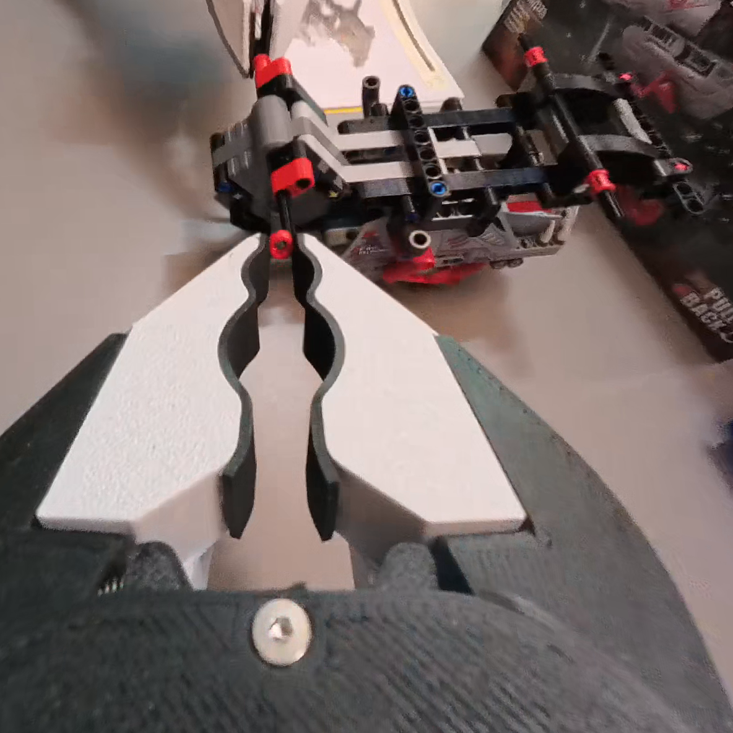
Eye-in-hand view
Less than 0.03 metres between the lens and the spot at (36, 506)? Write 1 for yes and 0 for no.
0
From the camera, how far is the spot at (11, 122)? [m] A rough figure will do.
0.20 metres
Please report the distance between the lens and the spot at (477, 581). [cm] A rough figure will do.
7 centimetres
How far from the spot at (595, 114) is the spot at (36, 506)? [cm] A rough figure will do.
24 centimetres
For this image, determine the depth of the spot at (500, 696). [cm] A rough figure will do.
5 centimetres
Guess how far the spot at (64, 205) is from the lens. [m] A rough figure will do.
0.20 metres
